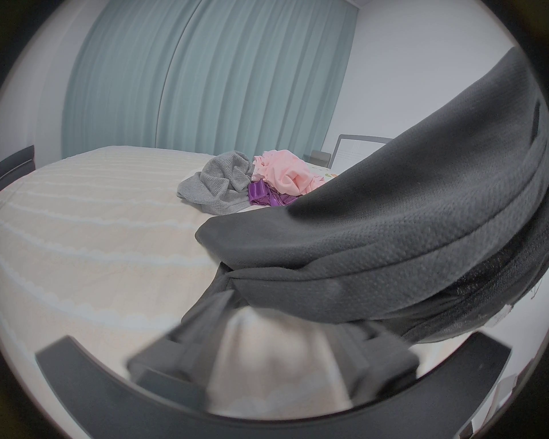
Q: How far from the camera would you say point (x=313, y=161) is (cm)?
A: 145.2 cm
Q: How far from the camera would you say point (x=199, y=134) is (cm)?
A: 117.1 cm
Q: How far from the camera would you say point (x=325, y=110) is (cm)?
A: 132.8 cm
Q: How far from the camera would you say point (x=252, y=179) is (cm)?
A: 35.3 cm
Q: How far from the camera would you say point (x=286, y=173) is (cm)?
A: 32.8 cm
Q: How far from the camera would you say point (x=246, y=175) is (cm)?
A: 32.4 cm
